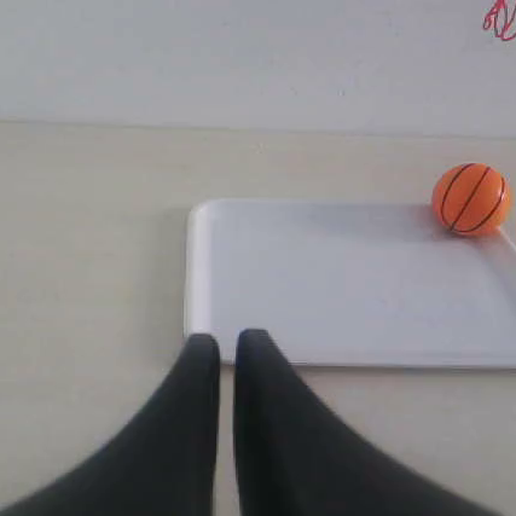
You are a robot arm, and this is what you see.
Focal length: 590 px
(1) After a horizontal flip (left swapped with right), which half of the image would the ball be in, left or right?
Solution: left
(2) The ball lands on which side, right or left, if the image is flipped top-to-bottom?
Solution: right
